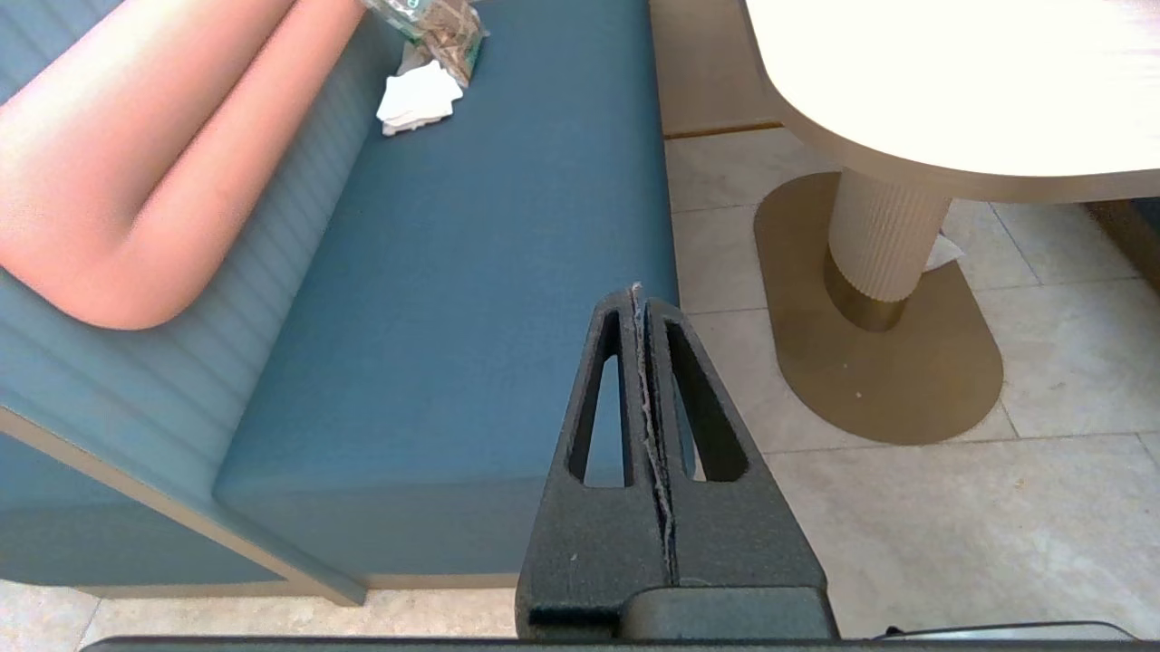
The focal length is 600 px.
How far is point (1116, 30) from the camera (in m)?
0.40
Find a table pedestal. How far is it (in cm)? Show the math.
Pixel: (888, 351)
Edge pixels: (775, 340), (963, 278)
Apparent size = sqrt((963 - 775)^2 + (340 - 278)^2) = 198 px
Real size: about 44.9 cm
Depth = focal length * real size / apparent size = 600 * 44.9 / 198 = 136.1 cm
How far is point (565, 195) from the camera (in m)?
0.86
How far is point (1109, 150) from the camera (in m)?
0.33
